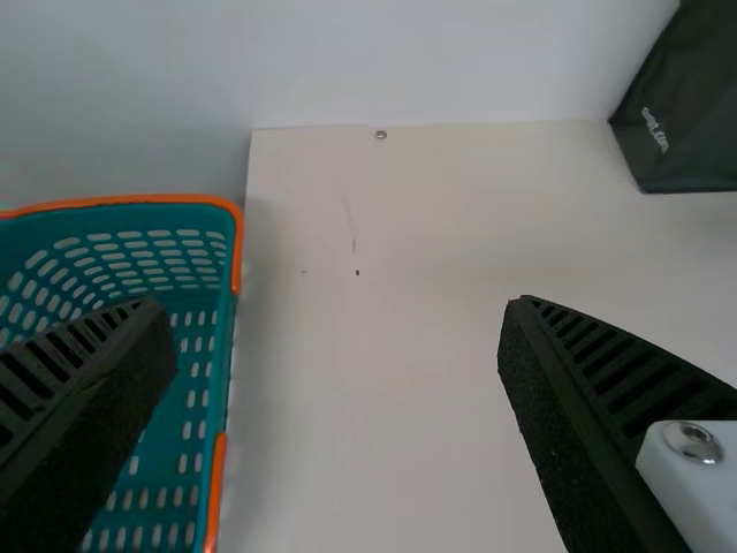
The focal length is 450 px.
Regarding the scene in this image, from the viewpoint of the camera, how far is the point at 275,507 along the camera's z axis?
0.379 meters

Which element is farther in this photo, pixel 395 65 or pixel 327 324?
pixel 395 65

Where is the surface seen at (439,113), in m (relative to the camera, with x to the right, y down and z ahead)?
(0.095, -0.209, 0.602)

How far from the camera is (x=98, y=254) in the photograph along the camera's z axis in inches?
21.06

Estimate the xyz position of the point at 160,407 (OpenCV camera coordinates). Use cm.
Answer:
(-25.8, 17.1, 55.4)

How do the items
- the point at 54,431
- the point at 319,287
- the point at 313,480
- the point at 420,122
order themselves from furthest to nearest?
the point at 420,122
the point at 319,287
the point at 313,480
the point at 54,431

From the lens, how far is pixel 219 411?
0.362 metres

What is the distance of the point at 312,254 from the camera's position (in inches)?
19.88

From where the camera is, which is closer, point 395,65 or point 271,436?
point 271,436

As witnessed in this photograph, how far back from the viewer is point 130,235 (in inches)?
20.47

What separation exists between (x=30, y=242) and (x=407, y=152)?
44.4 cm

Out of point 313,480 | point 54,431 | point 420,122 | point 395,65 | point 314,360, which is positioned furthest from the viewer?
point 420,122

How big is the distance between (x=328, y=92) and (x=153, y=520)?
0.538 meters

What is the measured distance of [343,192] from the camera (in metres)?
0.549

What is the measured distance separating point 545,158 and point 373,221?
248 millimetres

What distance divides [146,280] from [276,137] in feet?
0.840

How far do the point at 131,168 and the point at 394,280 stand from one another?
1.410 ft

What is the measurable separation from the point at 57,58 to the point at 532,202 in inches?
22.56

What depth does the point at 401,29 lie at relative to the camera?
19.72 inches

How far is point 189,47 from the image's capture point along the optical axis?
50.0 cm

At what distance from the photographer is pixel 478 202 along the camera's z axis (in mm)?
545

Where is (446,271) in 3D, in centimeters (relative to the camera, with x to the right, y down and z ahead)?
(8.6, 0.2, 49.6)

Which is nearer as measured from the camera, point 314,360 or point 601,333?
point 601,333
